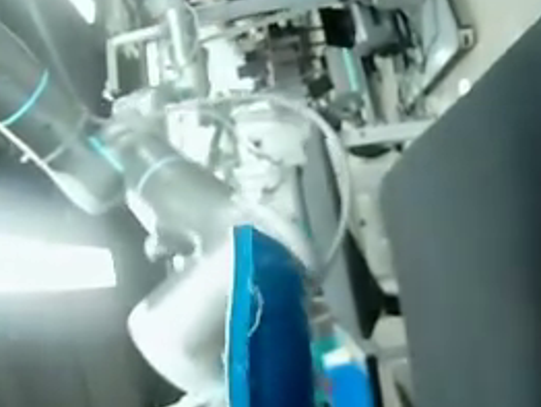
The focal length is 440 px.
**Question:** Estimate how far from the lens point (442, 3) is.
a) 11.58 m b) 3.05 m c) 5.94 m d) 1.56 m
**Answer:** d) 1.56 m

**Question:** ok so point (89, 267) and point (401, 71), which one is further away from the camera in this shot
a) point (401, 71) b) point (89, 267)
**Answer:** b) point (89, 267)

**Question:** What's the distance to point (422, 38) from the camera position?
a) 1.85 m b) 3.21 m
**Answer:** a) 1.85 m

**Question:** From this vantage point, how far off is point (372, 85)?
a) 3.07 m b) 1.45 m
**Answer:** a) 3.07 m

